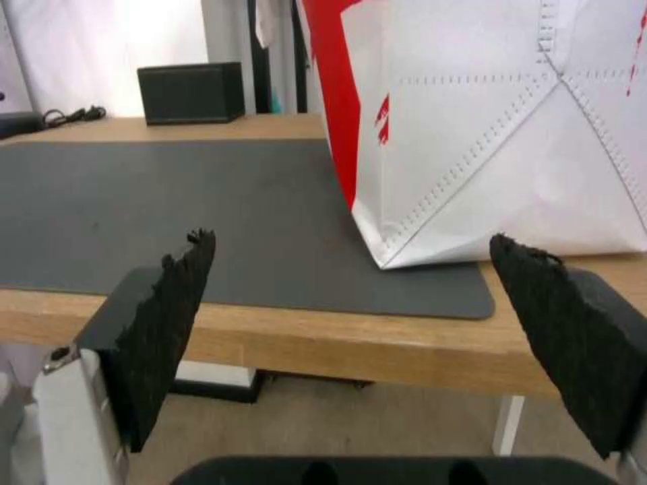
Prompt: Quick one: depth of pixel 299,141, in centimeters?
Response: Roughly 59.3 centimeters from the viewpoint.

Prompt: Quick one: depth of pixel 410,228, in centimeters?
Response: Roughly 23.5 centimeters from the viewpoint.

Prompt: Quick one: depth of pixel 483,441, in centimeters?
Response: Roughly 101.4 centimeters from the viewpoint.

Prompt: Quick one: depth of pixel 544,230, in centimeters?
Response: Roughly 23.6 centimeters from the viewpoint.

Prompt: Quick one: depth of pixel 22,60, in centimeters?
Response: Roughly 89.1 centimeters from the viewpoint.

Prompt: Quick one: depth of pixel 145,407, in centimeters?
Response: Roughly 8.0 centimeters from the viewpoint.

